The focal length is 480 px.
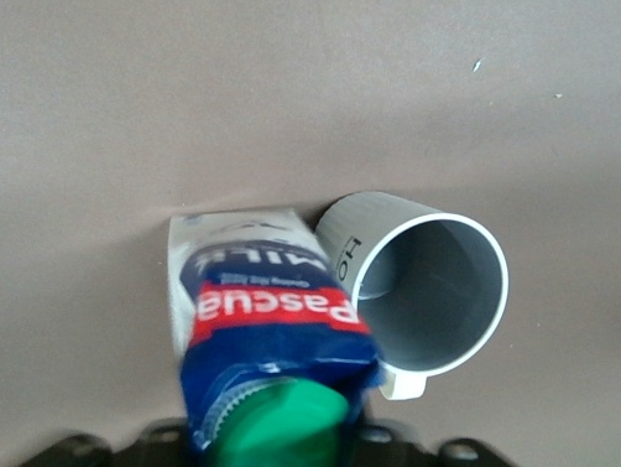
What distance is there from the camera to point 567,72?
1.047ft

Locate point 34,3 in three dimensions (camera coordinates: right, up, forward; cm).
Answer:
(-14.1, 11.7, 24.5)

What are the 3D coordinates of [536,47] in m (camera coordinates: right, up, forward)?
(0.148, 0.122, 0.310)

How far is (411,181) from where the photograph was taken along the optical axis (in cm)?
31.1

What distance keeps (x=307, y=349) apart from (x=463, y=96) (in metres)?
0.24

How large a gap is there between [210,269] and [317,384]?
6.3 cm

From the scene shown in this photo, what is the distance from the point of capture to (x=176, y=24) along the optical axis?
26.2 cm

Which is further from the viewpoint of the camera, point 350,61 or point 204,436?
point 350,61

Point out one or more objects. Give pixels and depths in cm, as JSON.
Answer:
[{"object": "cup", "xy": [426, 292], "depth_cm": 28.7}, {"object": "milk", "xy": [271, 305], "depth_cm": 13.6}]

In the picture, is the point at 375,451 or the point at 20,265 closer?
the point at 375,451

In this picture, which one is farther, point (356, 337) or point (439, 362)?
point (439, 362)

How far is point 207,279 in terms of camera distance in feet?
0.51

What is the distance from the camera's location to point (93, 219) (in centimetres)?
27.4

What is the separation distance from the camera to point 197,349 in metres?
0.12

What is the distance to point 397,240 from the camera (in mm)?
304

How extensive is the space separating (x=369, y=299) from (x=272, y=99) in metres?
0.14

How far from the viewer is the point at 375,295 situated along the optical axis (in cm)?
31.4

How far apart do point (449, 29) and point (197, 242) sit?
205 millimetres
